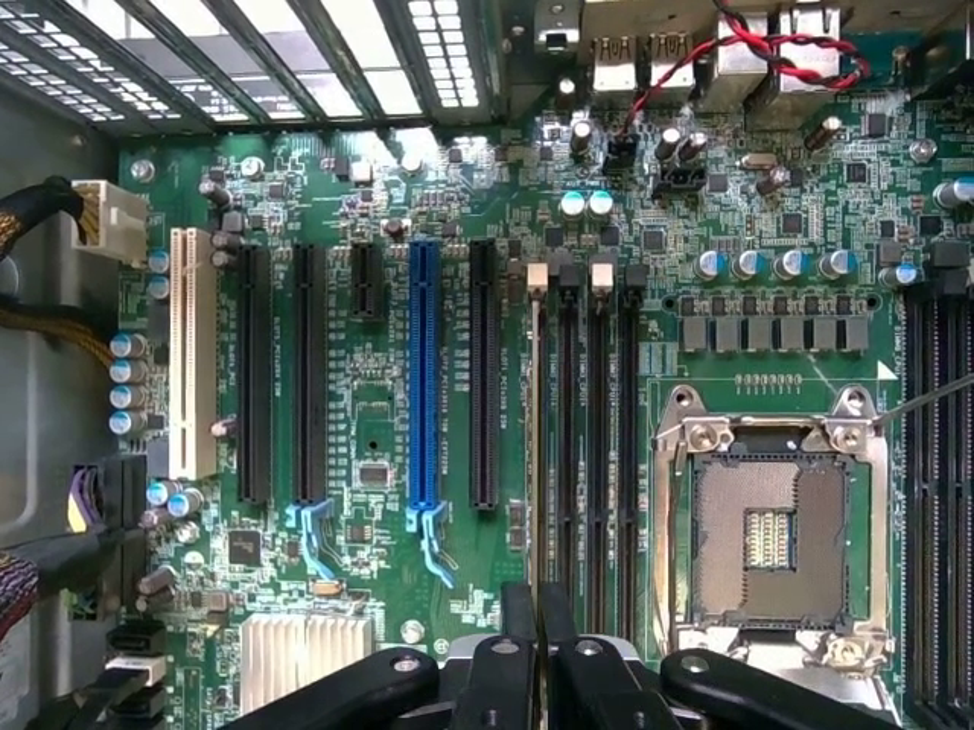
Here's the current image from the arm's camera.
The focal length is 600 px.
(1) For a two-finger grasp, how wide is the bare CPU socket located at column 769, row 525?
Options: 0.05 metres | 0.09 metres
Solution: 0.05 metres
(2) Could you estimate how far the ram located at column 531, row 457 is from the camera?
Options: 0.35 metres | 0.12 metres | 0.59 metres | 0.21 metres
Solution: 0.21 metres
